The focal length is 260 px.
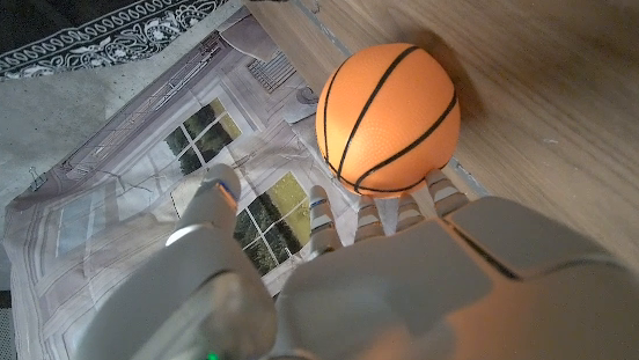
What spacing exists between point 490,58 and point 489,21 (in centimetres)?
2.1

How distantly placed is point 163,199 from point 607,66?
0.771m

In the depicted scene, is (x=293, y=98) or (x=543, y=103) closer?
(x=543, y=103)

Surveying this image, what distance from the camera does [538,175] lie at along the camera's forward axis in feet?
0.568

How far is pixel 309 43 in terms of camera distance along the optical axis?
453 mm

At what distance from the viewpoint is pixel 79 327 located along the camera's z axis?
1.789 feet

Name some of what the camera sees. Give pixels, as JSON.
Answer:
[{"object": "basketball", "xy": [388, 117]}]

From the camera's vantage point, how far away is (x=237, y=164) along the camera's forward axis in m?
0.656

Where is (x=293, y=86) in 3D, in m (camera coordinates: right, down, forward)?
(-0.070, -0.237, 0.705)

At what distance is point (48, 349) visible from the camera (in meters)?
0.556

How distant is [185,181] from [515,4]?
710 mm

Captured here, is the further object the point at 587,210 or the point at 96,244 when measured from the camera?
the point at 96,244

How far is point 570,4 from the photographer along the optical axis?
0.347 feet

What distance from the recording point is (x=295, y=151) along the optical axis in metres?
0.630

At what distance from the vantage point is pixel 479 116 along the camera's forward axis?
0.191 m

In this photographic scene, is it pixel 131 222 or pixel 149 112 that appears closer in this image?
pixel 131 222

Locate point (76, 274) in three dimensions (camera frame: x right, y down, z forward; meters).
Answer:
(-0.529, 0.190, 0.590)

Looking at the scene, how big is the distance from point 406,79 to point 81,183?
0.981m
